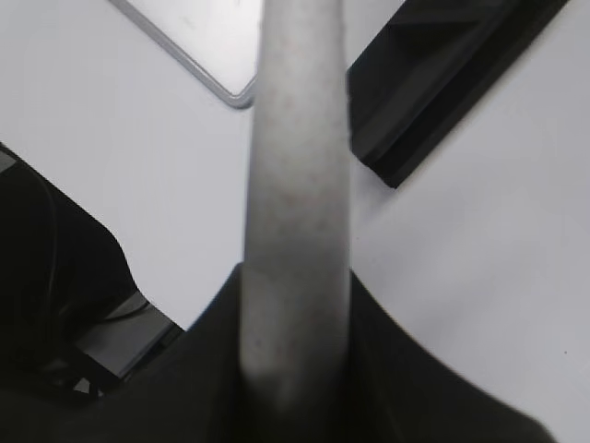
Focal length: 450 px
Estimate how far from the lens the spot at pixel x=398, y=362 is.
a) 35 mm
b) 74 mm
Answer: b
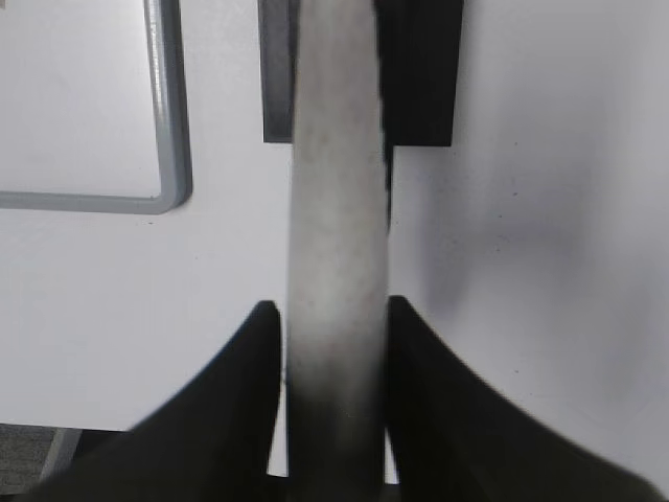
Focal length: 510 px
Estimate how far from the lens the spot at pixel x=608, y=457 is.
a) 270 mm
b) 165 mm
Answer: a
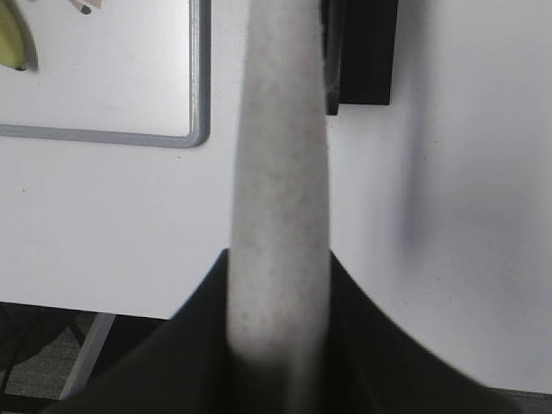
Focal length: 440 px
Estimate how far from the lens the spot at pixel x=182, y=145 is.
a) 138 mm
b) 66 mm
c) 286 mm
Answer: c
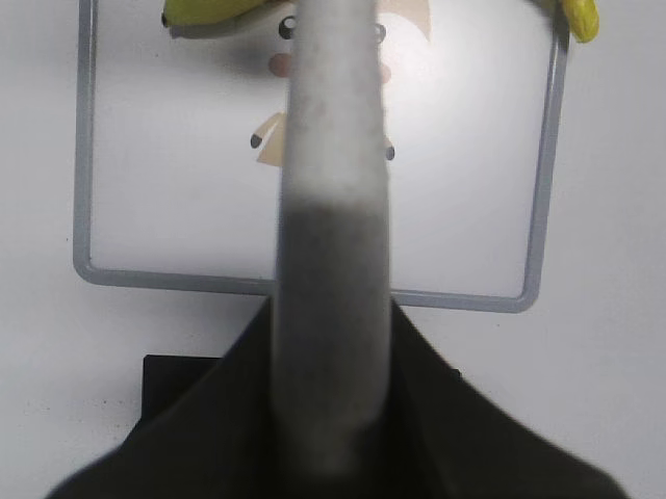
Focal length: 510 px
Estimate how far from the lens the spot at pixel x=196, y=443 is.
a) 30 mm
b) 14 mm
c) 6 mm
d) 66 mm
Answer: d
